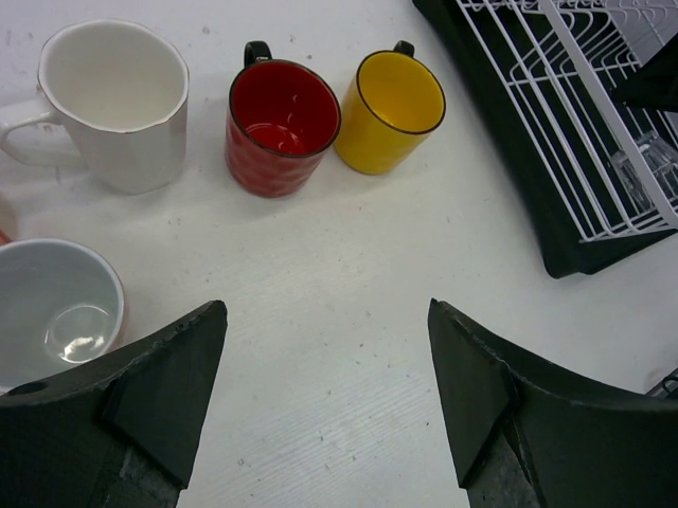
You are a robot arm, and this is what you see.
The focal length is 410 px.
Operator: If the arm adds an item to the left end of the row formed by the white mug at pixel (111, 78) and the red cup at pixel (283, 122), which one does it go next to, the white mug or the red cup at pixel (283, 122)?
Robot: The white mug
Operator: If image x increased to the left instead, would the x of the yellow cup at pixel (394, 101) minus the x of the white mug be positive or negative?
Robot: Negative
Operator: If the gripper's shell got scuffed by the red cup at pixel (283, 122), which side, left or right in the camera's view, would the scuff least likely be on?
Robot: Right
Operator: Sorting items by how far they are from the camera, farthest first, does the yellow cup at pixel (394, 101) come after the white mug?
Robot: No
